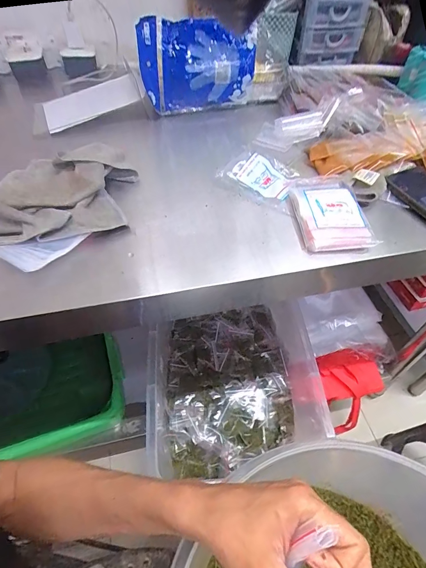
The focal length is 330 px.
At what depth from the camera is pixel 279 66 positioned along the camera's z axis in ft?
1.994

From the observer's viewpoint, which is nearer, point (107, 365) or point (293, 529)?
point (293, 529)

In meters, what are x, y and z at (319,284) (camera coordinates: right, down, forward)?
(0.137, 0.001, 0.417)

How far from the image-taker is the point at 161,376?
805 mm

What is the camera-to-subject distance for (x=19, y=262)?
369 mm

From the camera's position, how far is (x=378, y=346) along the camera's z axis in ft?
2.980

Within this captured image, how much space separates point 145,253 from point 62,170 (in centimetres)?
20.8

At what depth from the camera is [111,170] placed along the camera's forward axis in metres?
0.481

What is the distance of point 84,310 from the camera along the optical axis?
355mm

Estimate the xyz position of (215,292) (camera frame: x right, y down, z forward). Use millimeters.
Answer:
(3, 10, 379)

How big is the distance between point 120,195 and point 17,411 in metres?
0.756

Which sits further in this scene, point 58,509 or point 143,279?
point 143,279

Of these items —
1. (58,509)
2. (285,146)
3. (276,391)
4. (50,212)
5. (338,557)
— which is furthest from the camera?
(276,391)

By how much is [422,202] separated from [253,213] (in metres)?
0.232

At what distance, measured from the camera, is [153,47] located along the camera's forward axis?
1.762 ft

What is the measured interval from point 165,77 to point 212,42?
97mm

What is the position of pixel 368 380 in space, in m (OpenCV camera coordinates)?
(0.404, 0.250, 0.849)

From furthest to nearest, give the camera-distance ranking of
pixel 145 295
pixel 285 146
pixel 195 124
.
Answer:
pixel 195 124 > pixel 285 146 > pixel 145 295

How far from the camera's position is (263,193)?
46.6 centimetres

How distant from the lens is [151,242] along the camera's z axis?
415mm

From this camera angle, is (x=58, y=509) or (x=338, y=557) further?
(x=58, y=509)

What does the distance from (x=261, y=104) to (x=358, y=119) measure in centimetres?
20.2

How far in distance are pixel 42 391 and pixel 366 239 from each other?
92.5 centimetres
